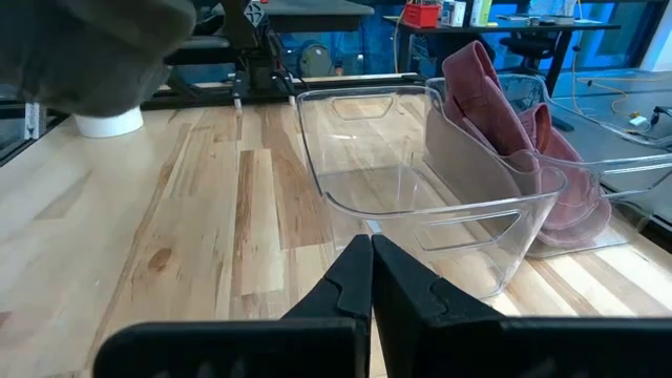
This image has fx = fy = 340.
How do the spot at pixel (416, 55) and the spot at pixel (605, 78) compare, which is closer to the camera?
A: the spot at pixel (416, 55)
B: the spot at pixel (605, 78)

A

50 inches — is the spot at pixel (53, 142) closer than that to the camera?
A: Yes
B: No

A

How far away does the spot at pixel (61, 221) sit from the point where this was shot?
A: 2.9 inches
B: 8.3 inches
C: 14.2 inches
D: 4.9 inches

C

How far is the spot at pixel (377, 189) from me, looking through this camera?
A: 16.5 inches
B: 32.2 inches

A

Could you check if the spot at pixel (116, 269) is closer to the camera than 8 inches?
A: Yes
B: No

B

